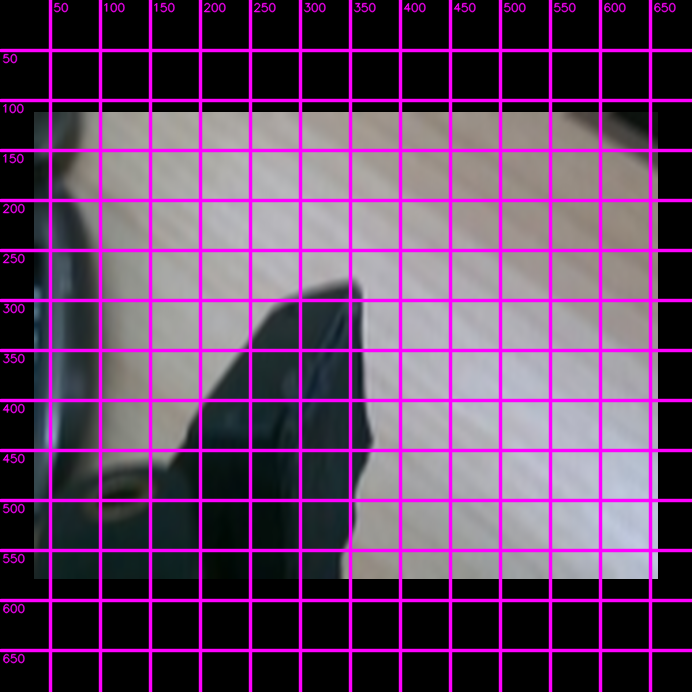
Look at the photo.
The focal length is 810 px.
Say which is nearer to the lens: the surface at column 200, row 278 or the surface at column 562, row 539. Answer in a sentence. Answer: That's the surface at column 562, row 539.
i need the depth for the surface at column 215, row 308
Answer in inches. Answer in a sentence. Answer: The camera is 8.3in from the surface at column 215, row 308.
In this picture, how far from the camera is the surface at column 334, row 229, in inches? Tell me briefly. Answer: About 8.4in.
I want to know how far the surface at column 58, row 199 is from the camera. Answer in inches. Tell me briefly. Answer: Looks like 8.3in.
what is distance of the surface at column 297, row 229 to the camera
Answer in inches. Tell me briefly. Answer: Around 8.5in.
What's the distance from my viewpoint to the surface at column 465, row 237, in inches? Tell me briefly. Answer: 8.1in from the camera.
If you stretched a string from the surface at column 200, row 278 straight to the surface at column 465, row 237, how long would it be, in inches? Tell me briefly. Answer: About 2.7in, straight-line.
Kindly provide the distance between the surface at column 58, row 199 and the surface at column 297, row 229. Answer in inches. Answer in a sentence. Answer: It comes to 2.3in.
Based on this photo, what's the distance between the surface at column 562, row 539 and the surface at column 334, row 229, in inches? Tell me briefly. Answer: About 3.8in.
